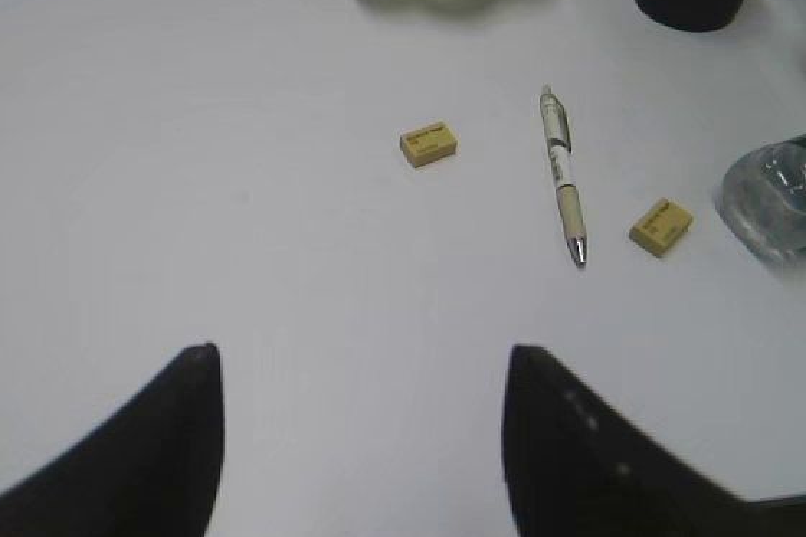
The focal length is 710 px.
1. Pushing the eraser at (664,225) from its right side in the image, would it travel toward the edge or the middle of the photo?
The middle.
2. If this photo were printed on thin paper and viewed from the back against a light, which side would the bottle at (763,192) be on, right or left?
Left.
